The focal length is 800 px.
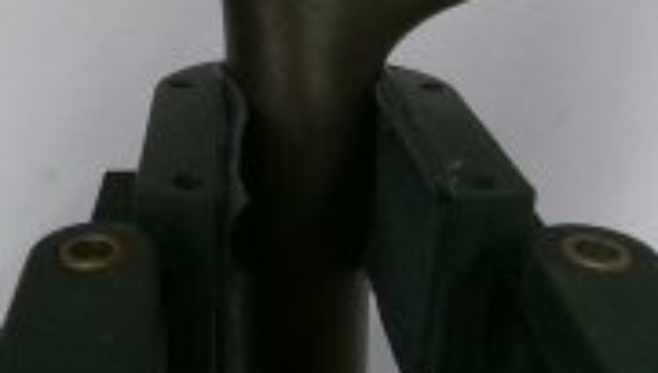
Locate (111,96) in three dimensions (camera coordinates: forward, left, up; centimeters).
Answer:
(17.4, 4.9, 2.0)

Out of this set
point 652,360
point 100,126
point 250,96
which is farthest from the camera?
point 100,126

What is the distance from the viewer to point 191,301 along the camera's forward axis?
0.077 m

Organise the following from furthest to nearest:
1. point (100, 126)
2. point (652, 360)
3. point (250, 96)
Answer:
point (100, 126) → point (250, 96) → point (652, 360)

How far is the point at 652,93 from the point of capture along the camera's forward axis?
177 mm

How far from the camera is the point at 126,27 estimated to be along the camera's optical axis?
180mm

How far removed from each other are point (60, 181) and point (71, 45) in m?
0.033

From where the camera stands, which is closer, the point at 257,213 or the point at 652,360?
the point at 652,360

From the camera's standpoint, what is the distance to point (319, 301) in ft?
0.318

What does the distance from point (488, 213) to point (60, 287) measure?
0.132ft

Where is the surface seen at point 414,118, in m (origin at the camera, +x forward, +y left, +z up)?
(0.091, -0.009, 0.008)

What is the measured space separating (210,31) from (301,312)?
101mm

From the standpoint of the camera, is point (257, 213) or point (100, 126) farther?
point (100, 126)

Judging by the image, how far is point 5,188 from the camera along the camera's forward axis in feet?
0.549

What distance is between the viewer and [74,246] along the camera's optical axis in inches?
2.80

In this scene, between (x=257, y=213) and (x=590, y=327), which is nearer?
(x=590, y=327)

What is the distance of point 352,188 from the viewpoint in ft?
0.319

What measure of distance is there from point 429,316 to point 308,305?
19 mm

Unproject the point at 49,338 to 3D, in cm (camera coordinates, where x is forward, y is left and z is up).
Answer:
(6.0, 2.2, -1.2)

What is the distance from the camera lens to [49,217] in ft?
0.543

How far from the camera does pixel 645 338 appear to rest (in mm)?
65
